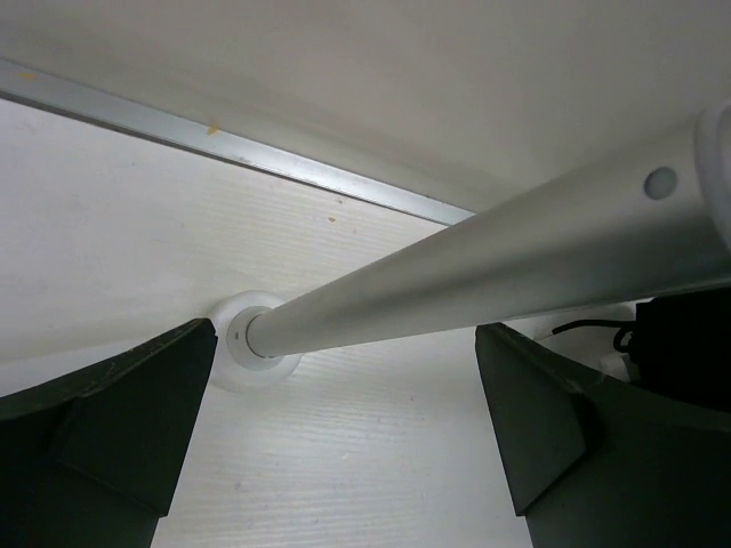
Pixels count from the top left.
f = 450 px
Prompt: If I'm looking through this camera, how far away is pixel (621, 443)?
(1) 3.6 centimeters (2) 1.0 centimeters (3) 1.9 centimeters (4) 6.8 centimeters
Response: 4

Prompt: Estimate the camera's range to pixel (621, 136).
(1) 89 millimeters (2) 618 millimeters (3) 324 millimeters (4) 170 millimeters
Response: 3

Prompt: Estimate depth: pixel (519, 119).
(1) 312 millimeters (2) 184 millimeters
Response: 1

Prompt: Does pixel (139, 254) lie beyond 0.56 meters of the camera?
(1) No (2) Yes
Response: 1

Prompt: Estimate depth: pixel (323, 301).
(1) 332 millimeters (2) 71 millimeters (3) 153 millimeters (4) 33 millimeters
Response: 3

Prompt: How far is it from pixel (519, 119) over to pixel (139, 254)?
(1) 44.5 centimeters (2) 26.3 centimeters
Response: 2

